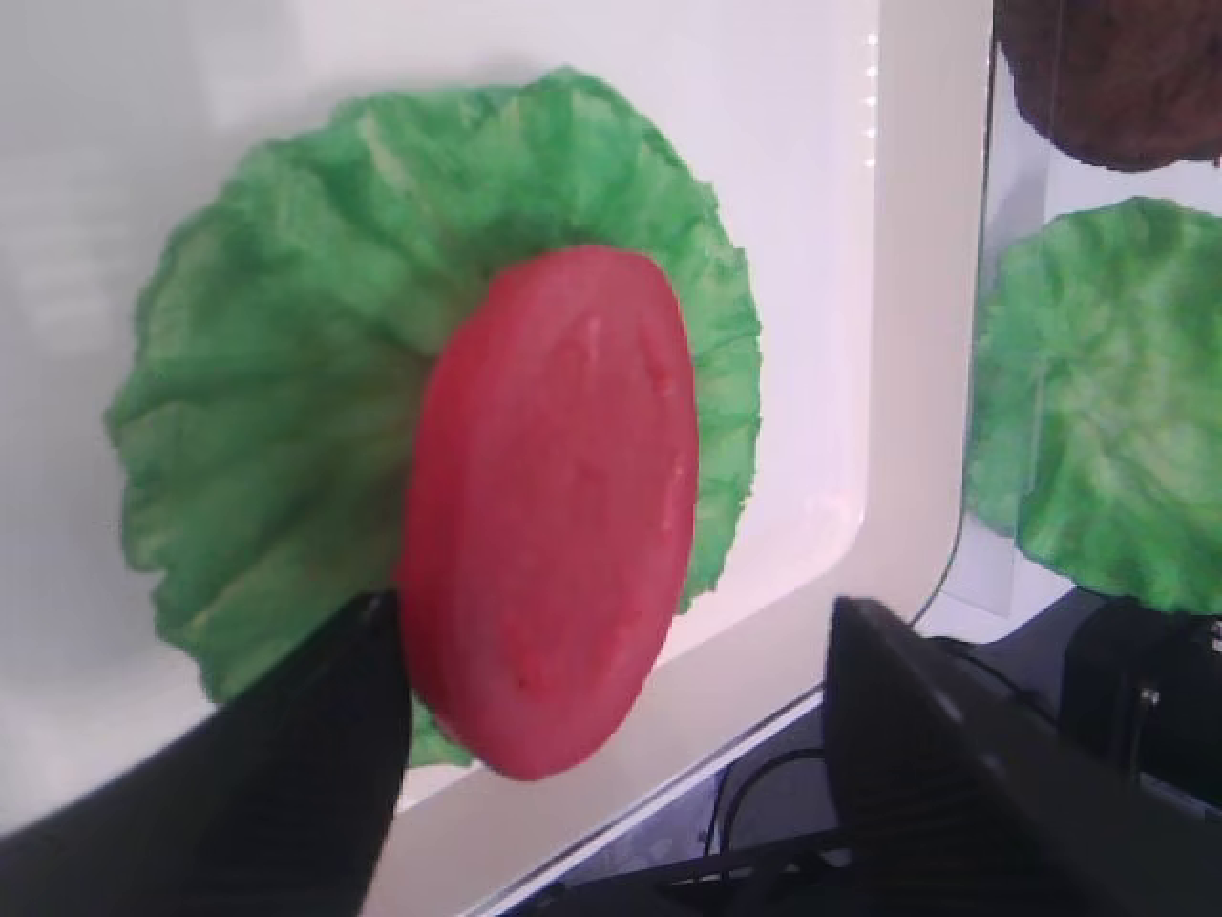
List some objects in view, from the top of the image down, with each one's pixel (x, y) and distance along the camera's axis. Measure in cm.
brown patty: [1117, 85], 20.9 cm
white tray: [841, 142], 21.9 cm
green lettuce leaf: [291, 331], 13.0 cm
green lettuce leaf: [1096, 434], 27.4 cm
red tomato slice: [526, 553], 12.1 cm

